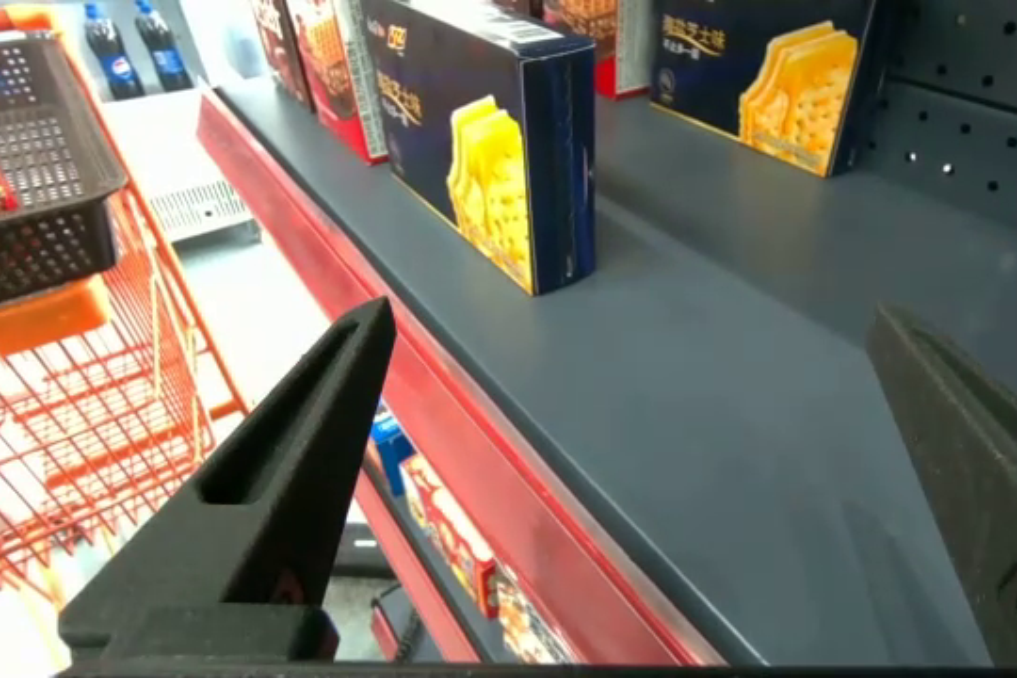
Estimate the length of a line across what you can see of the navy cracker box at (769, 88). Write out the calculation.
Physical size ≈ 16.2 cm
Endpoints: (652, 88), (876, 88)
Size in the image = 876 − 652 = 224 px
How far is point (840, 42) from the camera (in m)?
0.356
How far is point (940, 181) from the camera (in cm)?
38.7
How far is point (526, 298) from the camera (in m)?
0.294
